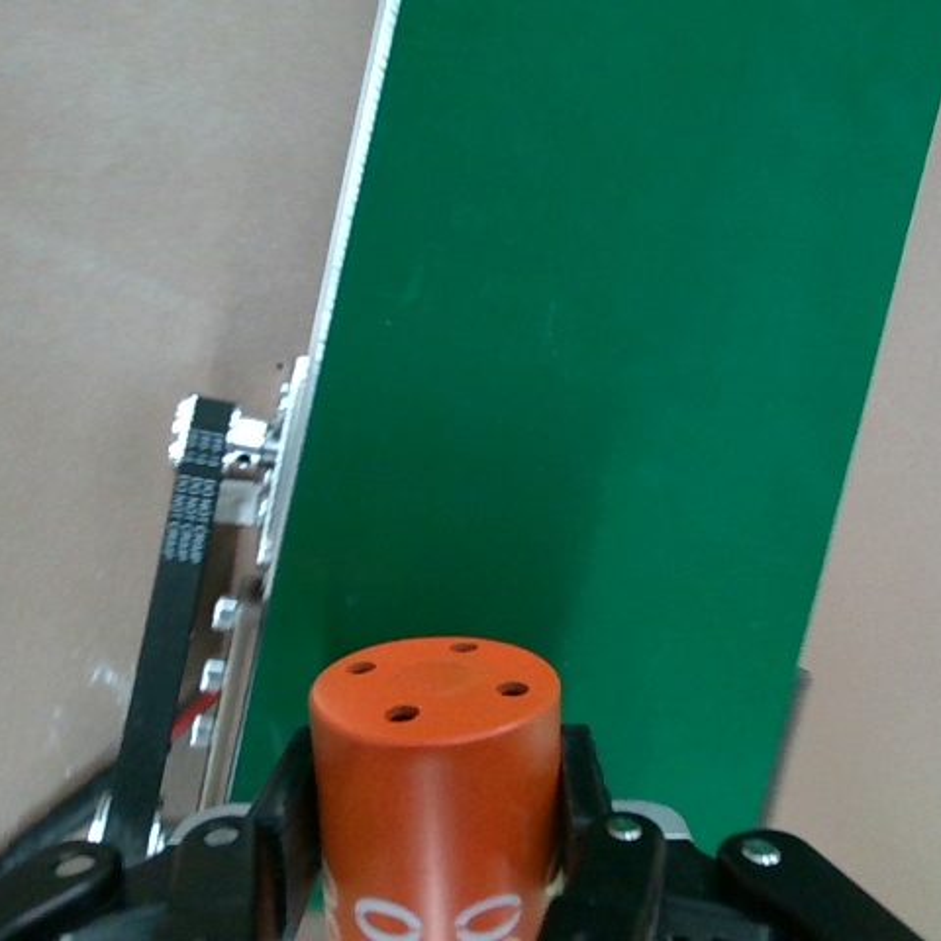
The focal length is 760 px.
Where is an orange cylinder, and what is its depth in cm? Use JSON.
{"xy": [436, 730], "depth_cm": 11.8}
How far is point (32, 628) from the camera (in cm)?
21.8
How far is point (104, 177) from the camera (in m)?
0.21
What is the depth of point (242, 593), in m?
0.18
